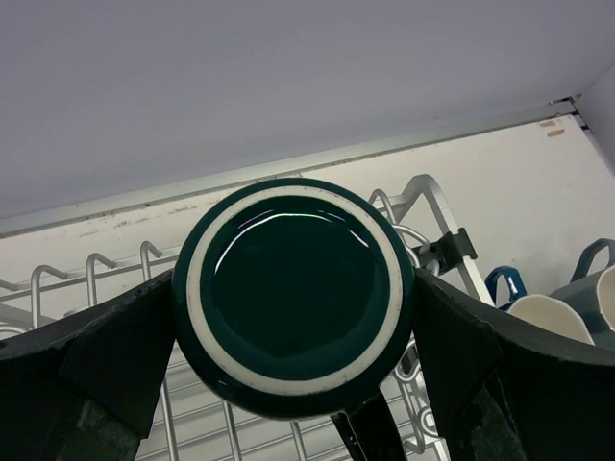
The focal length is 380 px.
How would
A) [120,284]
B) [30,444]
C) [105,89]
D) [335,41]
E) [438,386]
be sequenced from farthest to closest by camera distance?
[120,284] > [335,41] > [105,89] > [438,386] > [30,444]

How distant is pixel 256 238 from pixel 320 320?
35 millimetres

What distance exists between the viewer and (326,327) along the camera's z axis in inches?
4.71

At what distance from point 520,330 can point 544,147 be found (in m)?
0.581

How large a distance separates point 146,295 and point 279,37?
31.2 cm

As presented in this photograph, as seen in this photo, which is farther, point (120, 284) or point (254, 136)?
point (254, 136)

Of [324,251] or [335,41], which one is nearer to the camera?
[324,251]

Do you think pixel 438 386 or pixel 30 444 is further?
pixel 438 386

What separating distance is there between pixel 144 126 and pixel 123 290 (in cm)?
19.0

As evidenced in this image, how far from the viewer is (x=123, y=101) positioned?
367mm

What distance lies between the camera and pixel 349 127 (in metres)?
0.515

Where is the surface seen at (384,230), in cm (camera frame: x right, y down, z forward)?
(2.5, -0.1, 13.1)

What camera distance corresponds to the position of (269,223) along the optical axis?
0.423ft

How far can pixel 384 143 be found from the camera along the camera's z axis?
1.817 feet

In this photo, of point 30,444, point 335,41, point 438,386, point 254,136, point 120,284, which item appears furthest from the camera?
point 254,136

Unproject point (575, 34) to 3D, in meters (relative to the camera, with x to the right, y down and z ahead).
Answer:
(0.333, -0.254, 0.471)

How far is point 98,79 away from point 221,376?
1.099ft

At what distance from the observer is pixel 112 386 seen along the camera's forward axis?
9.9 centimetres

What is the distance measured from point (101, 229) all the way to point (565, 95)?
28.63 inches

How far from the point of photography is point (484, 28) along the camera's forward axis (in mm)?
417

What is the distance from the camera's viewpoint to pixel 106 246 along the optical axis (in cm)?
45.9

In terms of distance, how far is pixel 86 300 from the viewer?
1.417 feet

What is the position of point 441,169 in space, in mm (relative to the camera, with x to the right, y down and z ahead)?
(183, -91, 534)
